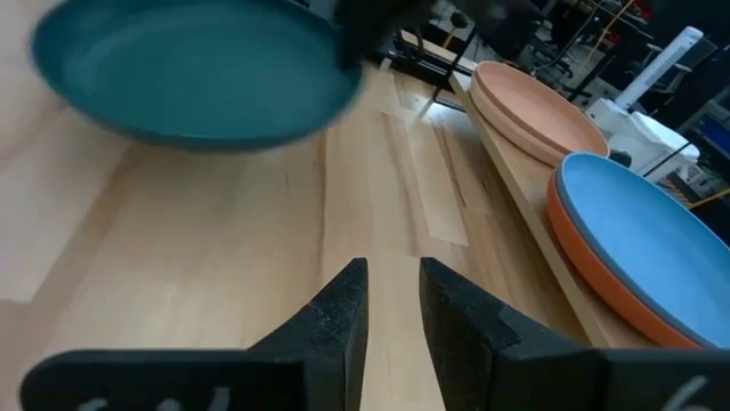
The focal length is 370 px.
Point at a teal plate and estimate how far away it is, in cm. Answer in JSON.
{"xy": [207, 74], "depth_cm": 25.0}
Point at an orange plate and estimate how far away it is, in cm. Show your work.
Location: (543, 113)
Opposite edges: (477, 69), (605, 154)
Span in pixels = √((605 − 477)² + (154 − 69)²) = 154 px
Physical span ≈ 17.4 cm
Distance from the camera = focal length × physical span / span in pixels = 370 × 17.4 / 154 = 41.8 cm
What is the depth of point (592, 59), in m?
3.75
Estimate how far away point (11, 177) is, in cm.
20.2
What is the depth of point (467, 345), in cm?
7.3
